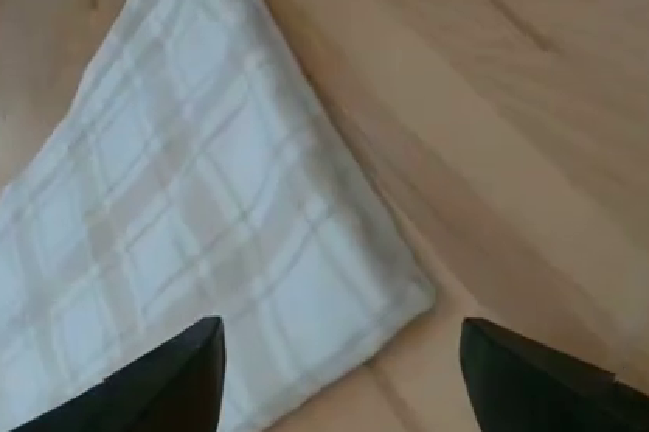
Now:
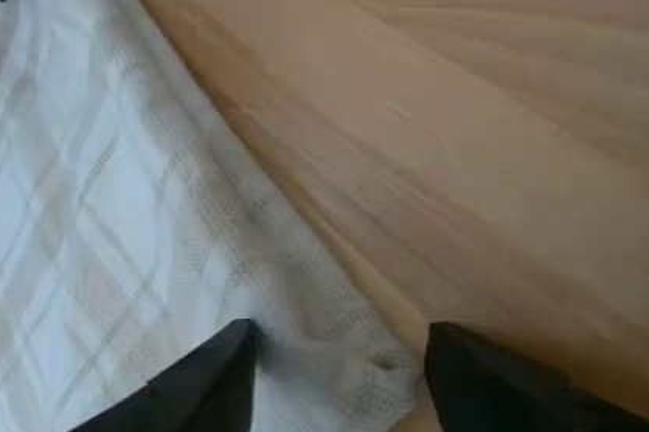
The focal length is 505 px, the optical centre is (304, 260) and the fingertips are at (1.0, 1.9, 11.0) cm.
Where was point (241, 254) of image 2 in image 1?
[332, 201]
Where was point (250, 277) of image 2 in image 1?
[337, 216]
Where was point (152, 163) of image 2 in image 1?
[274, 131]
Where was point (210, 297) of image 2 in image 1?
[305, 224]
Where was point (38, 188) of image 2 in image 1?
[158, 132]
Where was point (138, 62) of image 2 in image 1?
[270, 59]
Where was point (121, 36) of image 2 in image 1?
[258, 36]
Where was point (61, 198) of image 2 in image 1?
[179, 143]
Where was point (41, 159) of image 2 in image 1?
[163, 110]
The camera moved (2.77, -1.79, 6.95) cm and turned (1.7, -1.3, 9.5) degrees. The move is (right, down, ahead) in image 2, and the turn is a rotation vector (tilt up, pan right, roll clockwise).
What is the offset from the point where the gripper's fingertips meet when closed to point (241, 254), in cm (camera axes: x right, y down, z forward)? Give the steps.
In image 1: (332, 201)
Lens distortion: small
Without the rotation = (332, 201) rotated by (-1.7, 1.3, -9.5) degrees = (334, 211)
Shift in x = 334 - 241 = 93 px
Pixels from centre = 334 - 304 = 30 px
Depth = (focal length * move right - pixels from centre * move ahead) / shift = (505 * 2.77 - 30 * 6.95) / 93 = (1398.85 - 208.5) / 93 = 1190.35 / 93 = 12.8 cm
Right of the camera = (x - centre x) * depth / focal length = (241 - 304) * 12.8 / 505 = -1.6 cm
Down from the camera = (y - centre y) * depth / focal length = (254 - 260) * 12.8 / 505 = -0.2 cm
From the fingertips = (right, down, depth) - fingertips = (-1.6, -0.2, 12.8) - (1.0, 1.9, 11.0) = (-2.6, -2.1, 1.8) cm
Between the fingers? no
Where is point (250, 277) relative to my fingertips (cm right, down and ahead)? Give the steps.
In image 1: (337, 216)
Lens distortion: small
Without the rotation = (337, 216) rotated by (-1.7, 1.3, -9.5) degrees = (342, 225)
Shift in x = 342 - 250 = 92 px
Pixels from centre = 342 - 304 = 38 px
Depth = (focal length * move right - pixels from centre * move ahead) / shift = (505 * 2.77 - 38 * 6.95) / 92 = (1398.85 - 264.1) / 92 = 1134.75 / 92 = 12.3 cm
Right of the camera = (x - centre x) * depth / focal length = (250 - 304) * 12.3 / 505 = -1.3 cm
Down from the camera = (y - centre y) * depth / focal length = (277 - 260) * 12.3 / 505 = 0.4 cm
From the fingertips = (right, down, depth) - fingertips = (-1.3, 0.4, 12.3) - (1.0, 1.9, 11.0) = (-2.3, -1.5, 1.3) cm
Between the fingers? no
